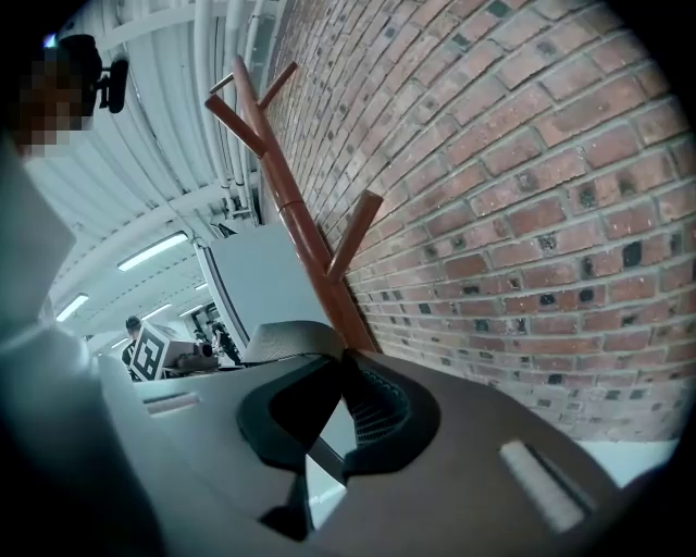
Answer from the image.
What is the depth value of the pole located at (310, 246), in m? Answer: around 0.161 m
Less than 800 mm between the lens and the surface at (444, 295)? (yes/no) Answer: yes
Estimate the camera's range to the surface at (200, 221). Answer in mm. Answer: around 2106 mm
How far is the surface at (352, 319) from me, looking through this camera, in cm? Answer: around 16.6 cm
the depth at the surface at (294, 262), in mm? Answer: around 735 mm
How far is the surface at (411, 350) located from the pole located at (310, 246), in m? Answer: around 0.703 m
